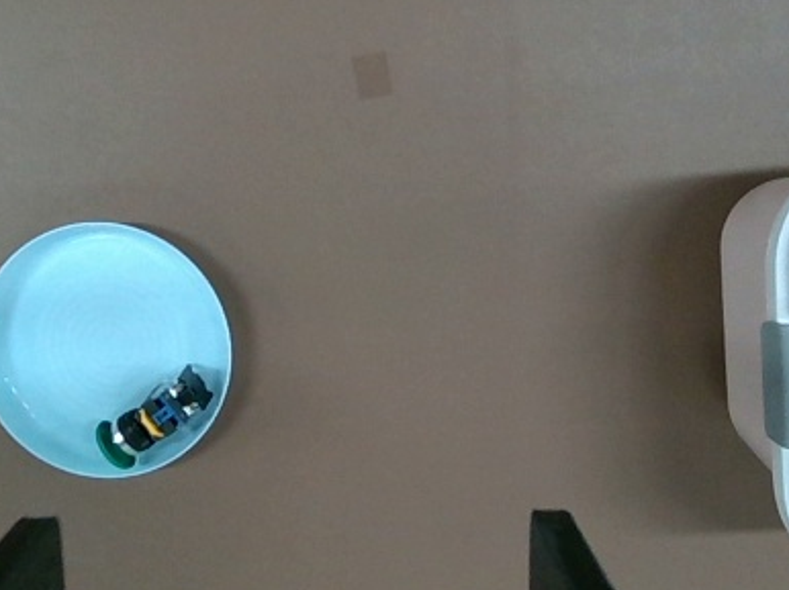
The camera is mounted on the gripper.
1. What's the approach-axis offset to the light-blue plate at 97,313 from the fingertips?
Approx. 40.7 cm.
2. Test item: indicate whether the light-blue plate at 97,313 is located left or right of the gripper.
Left.
